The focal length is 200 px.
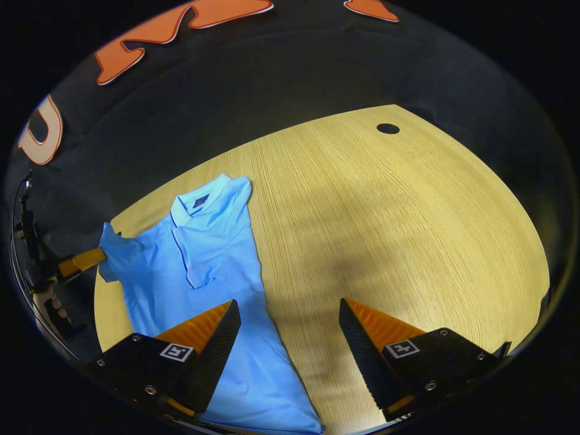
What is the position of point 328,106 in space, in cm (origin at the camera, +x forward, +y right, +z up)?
(42.1, 10.3, 32.9)

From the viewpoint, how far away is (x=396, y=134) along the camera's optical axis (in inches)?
13.51

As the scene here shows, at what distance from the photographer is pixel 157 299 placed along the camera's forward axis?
0.263 m

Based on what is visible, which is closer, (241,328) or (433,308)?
(433,308)

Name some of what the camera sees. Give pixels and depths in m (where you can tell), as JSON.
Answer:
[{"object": "raised sleeve", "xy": [117, 251]}, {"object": "tabletop", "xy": [410, 229], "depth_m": 0.224}]

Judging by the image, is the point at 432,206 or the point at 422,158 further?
the point at 422,158

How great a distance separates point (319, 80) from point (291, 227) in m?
0.385

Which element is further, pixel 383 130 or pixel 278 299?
pixel 383 130

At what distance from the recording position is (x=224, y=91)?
319 millimetres

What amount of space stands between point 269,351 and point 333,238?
7.30 inches

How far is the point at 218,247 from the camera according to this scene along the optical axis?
11.44 inches

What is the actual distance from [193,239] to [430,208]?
1.270 feet

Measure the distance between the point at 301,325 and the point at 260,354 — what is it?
2.63 inches

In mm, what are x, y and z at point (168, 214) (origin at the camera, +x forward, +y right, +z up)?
(386, -281, 9)

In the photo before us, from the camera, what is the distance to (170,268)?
297mm

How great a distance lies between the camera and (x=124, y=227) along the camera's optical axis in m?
0.455

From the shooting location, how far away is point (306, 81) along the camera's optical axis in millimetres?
338

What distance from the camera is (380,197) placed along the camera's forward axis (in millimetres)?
269
